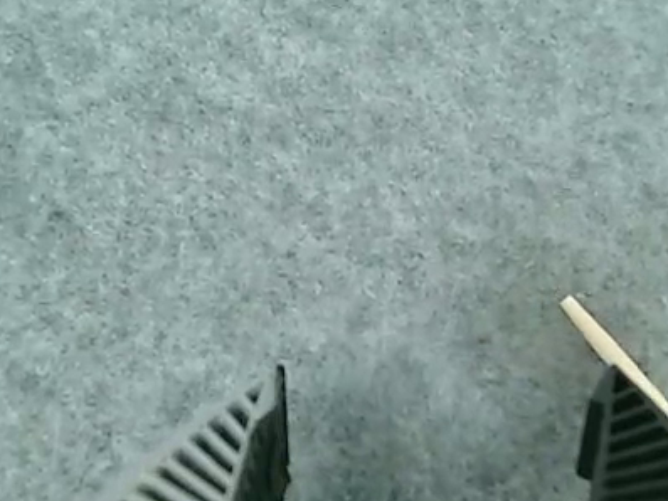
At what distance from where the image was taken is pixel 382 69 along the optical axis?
20.7cm

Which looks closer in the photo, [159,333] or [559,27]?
[159,333]

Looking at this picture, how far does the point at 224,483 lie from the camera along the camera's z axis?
0.334 ft

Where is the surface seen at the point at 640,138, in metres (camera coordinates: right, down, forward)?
(0.087, -0.032, 0.216)

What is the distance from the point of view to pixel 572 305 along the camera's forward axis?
7.67 inches

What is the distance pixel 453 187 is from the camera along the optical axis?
0.654 ft

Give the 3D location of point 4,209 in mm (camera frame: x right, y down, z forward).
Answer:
(-74, -9, 175)

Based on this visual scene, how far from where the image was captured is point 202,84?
0.195 metres

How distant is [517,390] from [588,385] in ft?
0.064

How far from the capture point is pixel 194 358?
0.173 meters

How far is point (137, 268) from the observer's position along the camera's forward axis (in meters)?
0.177

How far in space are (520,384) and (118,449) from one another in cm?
9.6

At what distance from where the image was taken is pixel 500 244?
0.645 ft

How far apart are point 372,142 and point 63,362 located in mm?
92

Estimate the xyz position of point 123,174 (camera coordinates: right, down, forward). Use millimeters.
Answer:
(-49, -18, 183)

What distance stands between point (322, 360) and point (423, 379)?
25mm

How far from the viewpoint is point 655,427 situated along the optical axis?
0.107 metres

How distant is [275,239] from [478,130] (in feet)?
0.212

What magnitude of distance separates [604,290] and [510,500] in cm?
6.2
